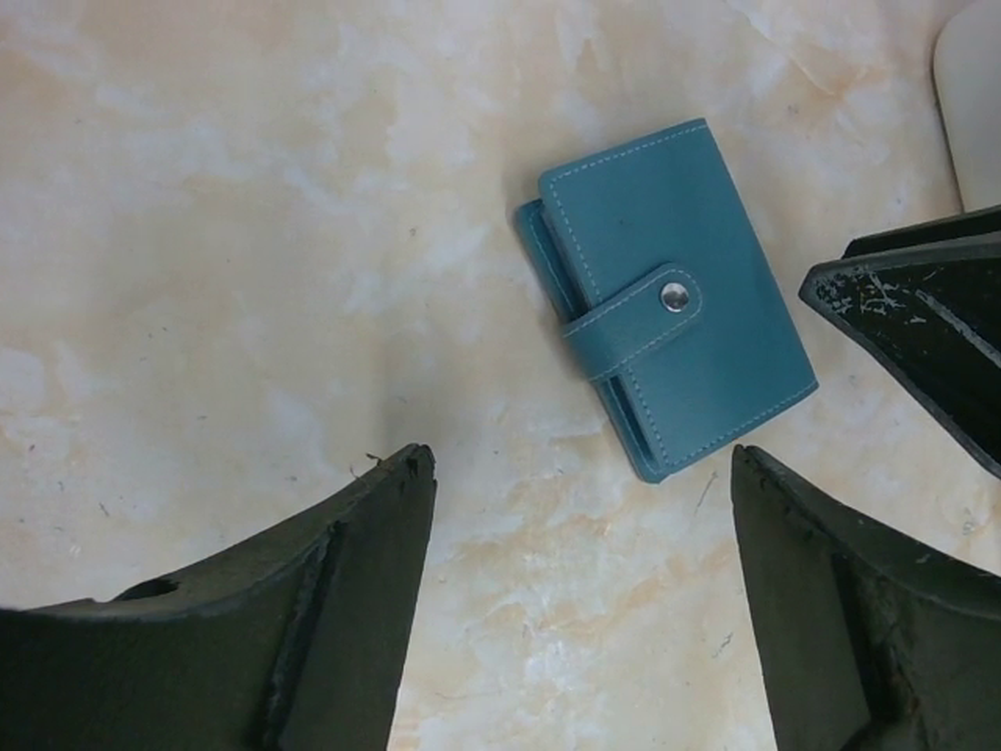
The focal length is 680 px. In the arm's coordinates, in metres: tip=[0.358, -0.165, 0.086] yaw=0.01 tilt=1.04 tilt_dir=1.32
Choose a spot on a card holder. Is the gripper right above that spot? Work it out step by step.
Card holder: at (635, 230)
Spot straight below the gripper: (491, 460)
Offset right in the image ≈ 0.041 m
Offset up in the image ≈ 0.073 m
Image right, in the arm's axes = (cos(yaw), sin(yaw)) = (cos(0.01), sin(0.01)) = (1.000, 0.010)
Image up, in the arm's axes = (-sin(yaw), cos(yaw)) = (-0.010, 1.000)
Move = offset right · image right + offset up · image up = 0.041 · (1.000, 0.010) + 0.073 · (-0.010, 1.000) = (0.040, 0.073) m
Goal = tip + move = (0.358, -0.165) + (0.040, 0.073) = (0.398, -0.092) m
Distance to move = √(0.040² + 0.073²) = 0.083 m
Lined up (within 0.02 m)? 0.083 ≥ 0.02, so no
